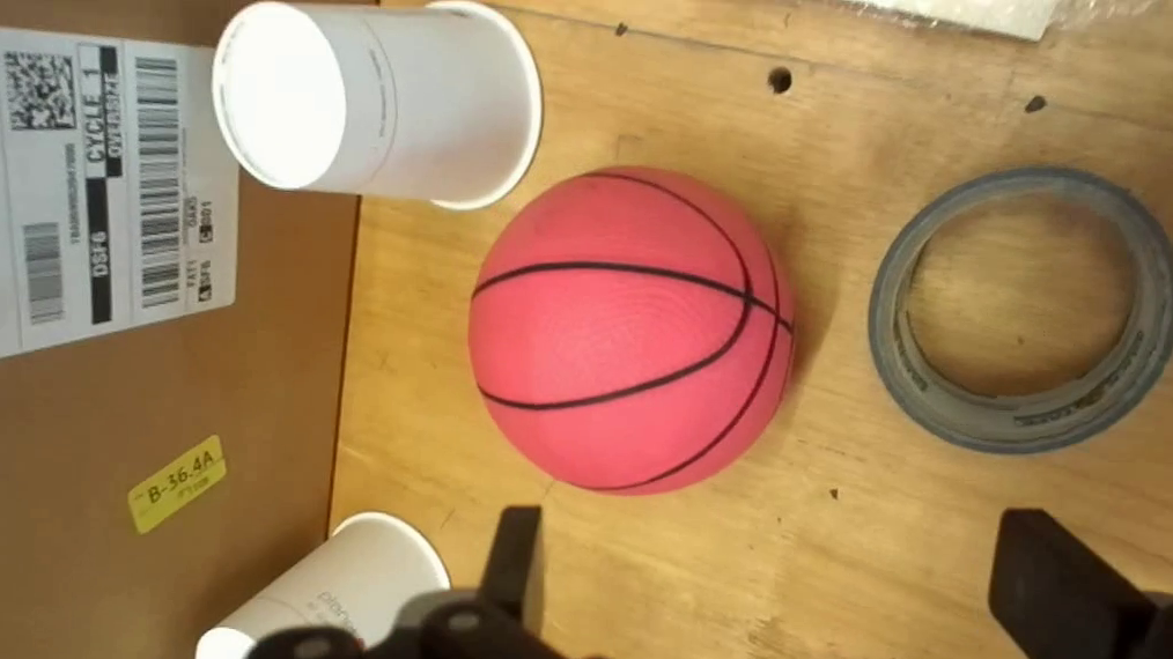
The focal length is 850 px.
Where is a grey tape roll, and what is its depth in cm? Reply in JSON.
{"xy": [1032, 423], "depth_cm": 30.9}
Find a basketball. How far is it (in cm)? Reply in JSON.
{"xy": [632, 304], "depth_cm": 25.3}
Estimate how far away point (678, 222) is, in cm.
26.0
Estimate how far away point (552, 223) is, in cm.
26.5
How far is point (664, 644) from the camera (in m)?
0.421
